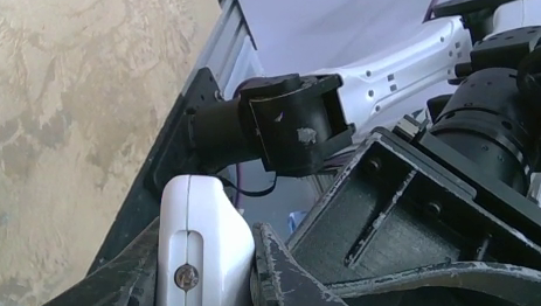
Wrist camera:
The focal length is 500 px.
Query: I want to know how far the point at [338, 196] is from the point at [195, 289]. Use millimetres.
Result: approx. 114 millimetres
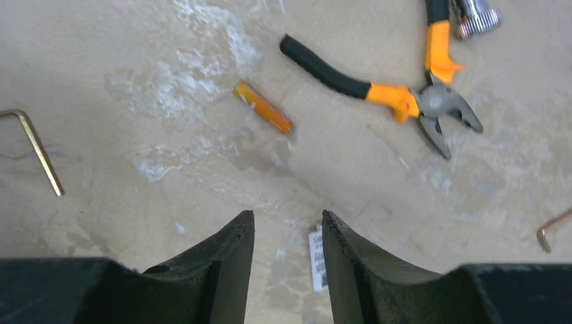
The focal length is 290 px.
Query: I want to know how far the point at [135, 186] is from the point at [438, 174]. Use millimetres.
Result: approx. 214 millimetres
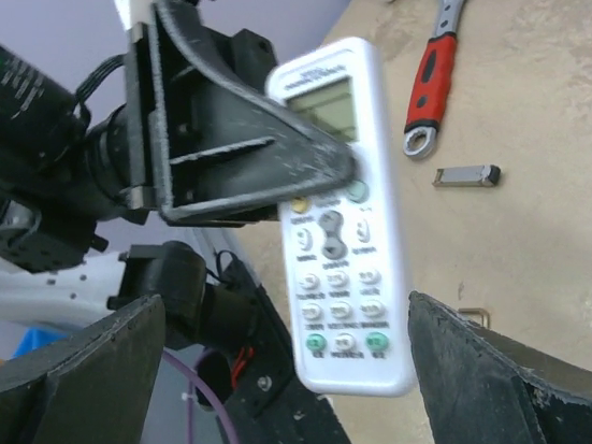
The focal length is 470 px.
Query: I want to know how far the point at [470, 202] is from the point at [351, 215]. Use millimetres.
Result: approx. 228 millimetres
